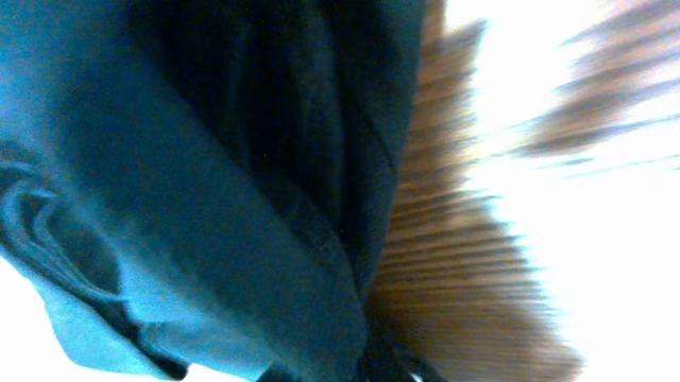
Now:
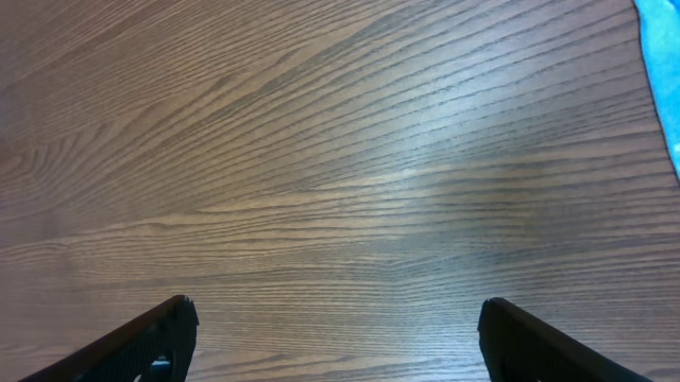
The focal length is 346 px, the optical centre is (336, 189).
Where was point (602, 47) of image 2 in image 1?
out of view
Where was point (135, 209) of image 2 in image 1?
out of view
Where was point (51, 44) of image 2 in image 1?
out of view
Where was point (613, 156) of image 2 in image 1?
out of view
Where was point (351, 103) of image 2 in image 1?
out of view
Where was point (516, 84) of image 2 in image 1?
out of view
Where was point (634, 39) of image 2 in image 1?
out of view
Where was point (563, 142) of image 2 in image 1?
out of view
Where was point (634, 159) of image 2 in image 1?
out of view
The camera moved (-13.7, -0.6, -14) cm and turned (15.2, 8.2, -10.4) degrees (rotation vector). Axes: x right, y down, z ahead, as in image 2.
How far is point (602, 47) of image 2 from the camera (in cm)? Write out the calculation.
In image 1: out of view, so can't triangulate
Estimated depth: about 21.5 cm
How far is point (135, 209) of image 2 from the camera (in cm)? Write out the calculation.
In image 1: out of view, so can't triangulate
Estimated depth: about 40.2 cm
